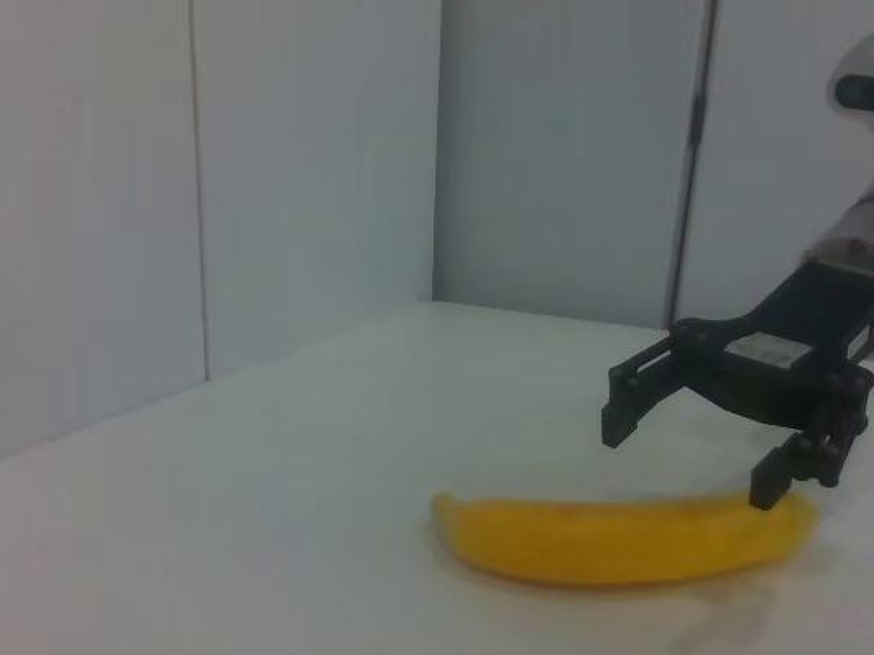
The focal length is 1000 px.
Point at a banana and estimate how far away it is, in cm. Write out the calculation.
Pixel: (699, 537)
Opposite edges: (446, 540), (805, 540)
Apparent size = 805 − 446 = 359 px
Actual size ≈ 17.2 cm
Distance = focal length × actual size / apparent size = 1000 × 17.2 / 359 = 47.9 cm
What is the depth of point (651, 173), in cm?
89.4
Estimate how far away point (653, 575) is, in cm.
44.7
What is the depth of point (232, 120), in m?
0.709
